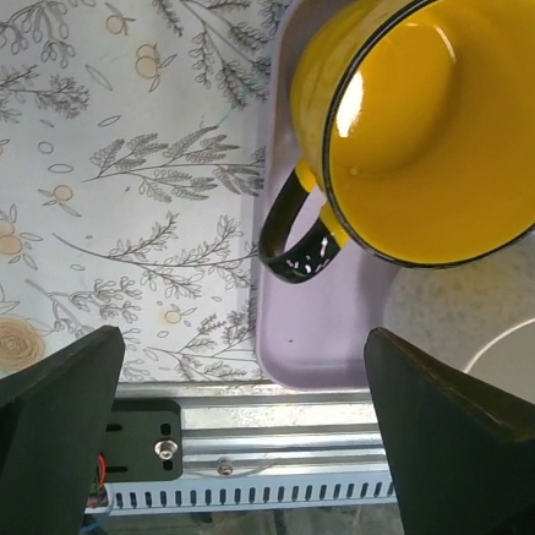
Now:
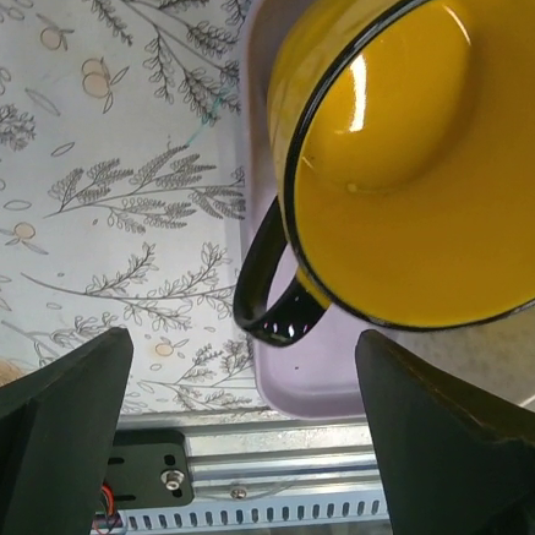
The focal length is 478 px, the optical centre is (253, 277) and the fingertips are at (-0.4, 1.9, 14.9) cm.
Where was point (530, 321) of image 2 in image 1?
[498, 278]
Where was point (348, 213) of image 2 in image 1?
[354, 189]
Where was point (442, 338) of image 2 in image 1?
[425, 298]
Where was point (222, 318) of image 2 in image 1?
[228, 289]
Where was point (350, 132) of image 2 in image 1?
[356, 125]
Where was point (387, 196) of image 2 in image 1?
[383, 179]
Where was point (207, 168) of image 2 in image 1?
[231, 147]
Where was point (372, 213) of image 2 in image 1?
[373, 189]
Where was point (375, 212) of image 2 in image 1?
[374, 189]
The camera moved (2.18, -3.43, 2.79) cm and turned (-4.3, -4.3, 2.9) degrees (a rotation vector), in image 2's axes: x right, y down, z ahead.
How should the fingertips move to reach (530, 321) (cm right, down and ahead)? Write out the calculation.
In image 1: (498, 278)
Lens distortion: small
Corrected for the turn = (498, 278) rotated by (4.3, 4.3, -2.9) degrees = (545, 227)
Shift in y = 227 - 321 = -94 px
Pixels from centre = 227 - 277 = -50 px
Depth = (focal length × move down - pixels from centre × move ahead) / shift = (478 × (-3.43) - (-50) × 2.79) / (-94) = (-1639.54 - (-139.5)) / (-94) = -1500.04 / (-94) = 16.0 cm
Right of the camera = (x - centre x) × depth / focal length = (530 - 253) × 16.0 / 478 = 9.3 cm
Down from the camera = (y - centre y) × depth / focal length = (321 - 277) × 16.0 / 478 = 1.5 cm
Offset = (right, down, depth) - fingertips = (9.3, 1.5, 16.0) - (-0.4, 1.9, 14.9) = (9.7, -0.4, 1.1) cm
Between the fingers? no
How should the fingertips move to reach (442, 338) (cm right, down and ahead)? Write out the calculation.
In image 1: (425, 298)
Lens distortion: small
Corrected for the turn = (425, 298) rotated by (4.3, 4.3, -2.9) degrees = (467, 252)
Shift in y = 252 - 338 = -86 px
Pixels from centre = 252 - 277 = -25 px
Depth = (focal length × move down - pixels from centre × move ahead) / shift = (478 × (-3.43) - (-25) × 2.79) / (-86) = (-1639.54 - (-69.75)) / (-86) = -1569.79 / (-86) = 18.3 cm
Right of the camera = (x - centre x) × depth / focal length = (442 - 253) × 18.3 / 478 = 7.2 cm
Down from the camera = (y - centre y) × depth / focal length = (338 - 277) × 18.3 / 478 = 2.3 cm
Offset = (right, down, depth) - fingertips = (7.2, 2.3, 18.3) - (-0.4, 1.9, 14.9) = (7.6, 0.4, 3.4) cm
Between the fingers? no
